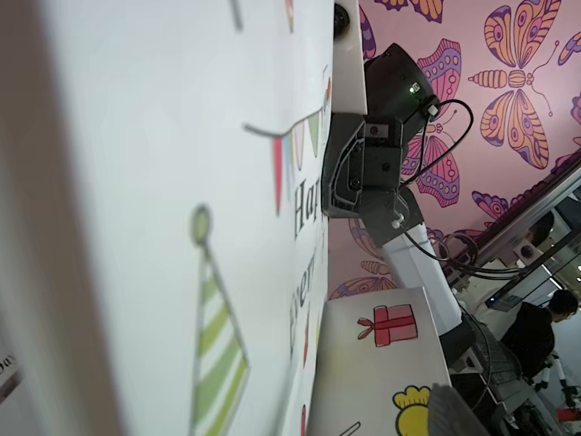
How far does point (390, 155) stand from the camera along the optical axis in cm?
26.4

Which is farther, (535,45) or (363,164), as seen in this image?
(535,45)

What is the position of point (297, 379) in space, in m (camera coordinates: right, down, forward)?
(0.003, 0.049, 0.131)

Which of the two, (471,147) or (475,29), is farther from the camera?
(471,147)

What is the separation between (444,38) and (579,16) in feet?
0.79

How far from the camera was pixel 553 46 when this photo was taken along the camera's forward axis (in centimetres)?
60.3

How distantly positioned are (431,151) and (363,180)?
48.4cm

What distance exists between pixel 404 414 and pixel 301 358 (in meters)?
0.07

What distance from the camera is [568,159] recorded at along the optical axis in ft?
2.18

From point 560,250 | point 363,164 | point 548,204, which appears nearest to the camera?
point 363,164

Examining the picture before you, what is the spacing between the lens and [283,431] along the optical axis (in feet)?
0.38

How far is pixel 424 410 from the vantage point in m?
0.17

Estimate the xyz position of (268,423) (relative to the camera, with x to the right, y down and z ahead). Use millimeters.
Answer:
(-4, 46, 98)

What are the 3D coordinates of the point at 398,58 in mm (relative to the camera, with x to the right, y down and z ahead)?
(92, -128, 310)

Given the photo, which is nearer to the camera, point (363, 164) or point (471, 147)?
point (363, 164)

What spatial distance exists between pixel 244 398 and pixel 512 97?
29.05 inches

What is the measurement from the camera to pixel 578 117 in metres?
0.64

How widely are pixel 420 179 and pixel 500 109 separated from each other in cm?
19.0

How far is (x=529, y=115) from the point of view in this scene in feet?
2.12

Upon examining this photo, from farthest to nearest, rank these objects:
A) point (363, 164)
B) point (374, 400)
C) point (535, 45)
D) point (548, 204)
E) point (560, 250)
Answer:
point (548, 204) > point (535, 45) > point (560, 250) > point (363, 164) > point (374, 400)

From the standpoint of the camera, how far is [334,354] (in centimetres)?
20.4

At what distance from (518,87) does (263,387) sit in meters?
0.73

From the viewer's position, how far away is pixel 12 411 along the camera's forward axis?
0.49 meters
